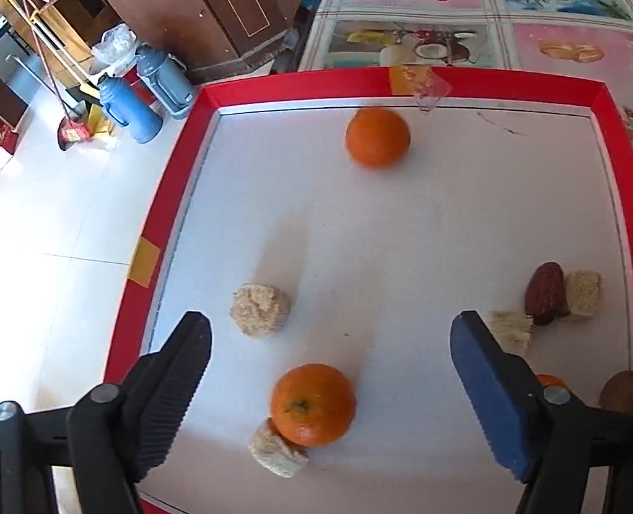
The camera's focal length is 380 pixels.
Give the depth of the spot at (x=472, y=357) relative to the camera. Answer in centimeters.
9.4 centimeters.

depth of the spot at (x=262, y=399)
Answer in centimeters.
17.4 centimeters.

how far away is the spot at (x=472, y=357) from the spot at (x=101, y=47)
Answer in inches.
75.9 inches.

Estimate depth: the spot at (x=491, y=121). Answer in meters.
0.197 meters.

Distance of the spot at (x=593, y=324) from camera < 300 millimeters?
Yes.

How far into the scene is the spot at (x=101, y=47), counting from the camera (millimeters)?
1376 millimeters.

